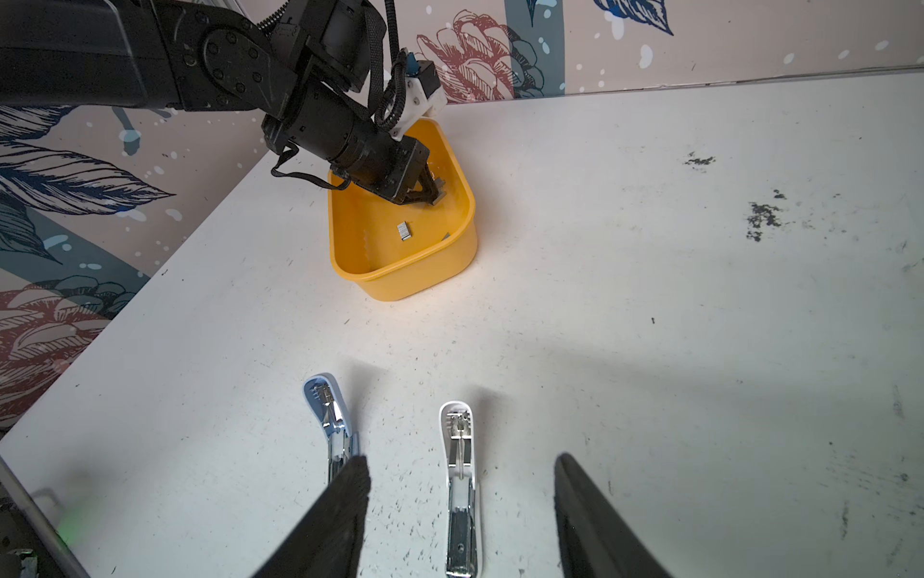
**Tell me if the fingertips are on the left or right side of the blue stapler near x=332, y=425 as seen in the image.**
Right.

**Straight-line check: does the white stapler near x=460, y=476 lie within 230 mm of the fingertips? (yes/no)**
Yes.

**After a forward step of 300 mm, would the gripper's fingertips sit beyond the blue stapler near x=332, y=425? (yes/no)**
Yes.

